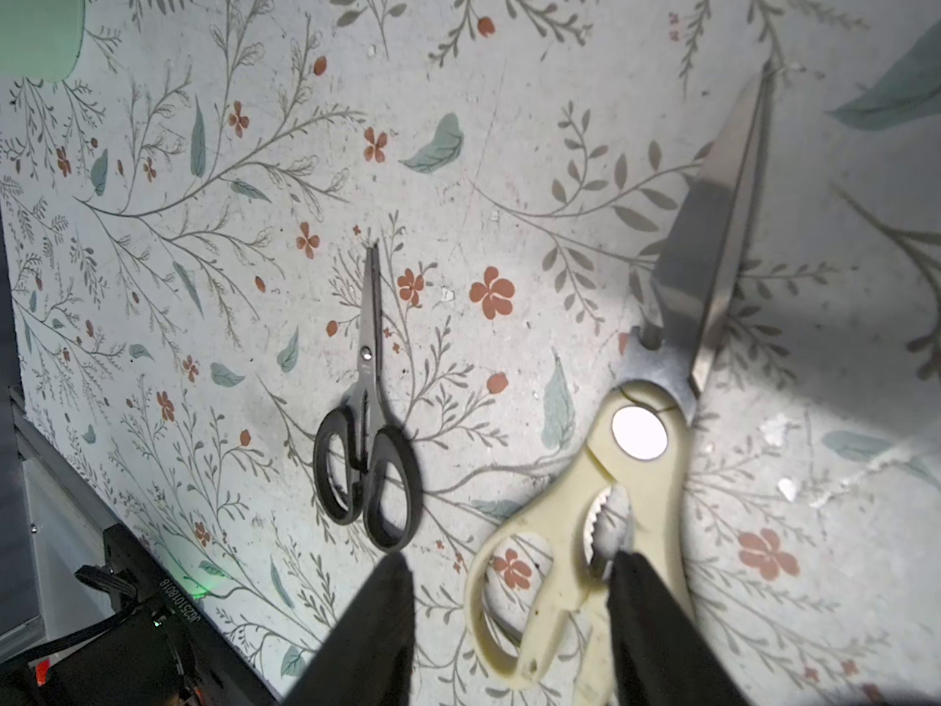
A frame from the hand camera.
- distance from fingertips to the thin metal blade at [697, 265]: 3.1 in
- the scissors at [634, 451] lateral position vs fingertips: 1.2 in to the right
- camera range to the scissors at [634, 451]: 5.3 in
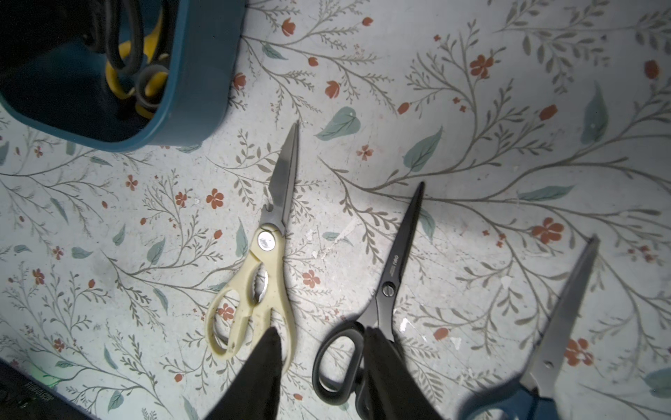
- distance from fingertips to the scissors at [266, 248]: 4.1 in
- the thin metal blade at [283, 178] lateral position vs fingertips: 1.4 in to the left
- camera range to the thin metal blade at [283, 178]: 7.3 in
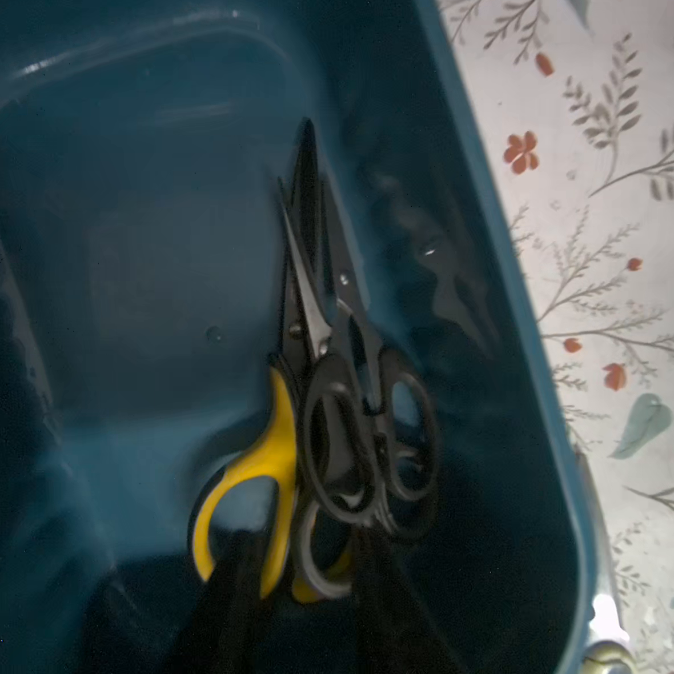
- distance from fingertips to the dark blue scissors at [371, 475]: 1.7 in
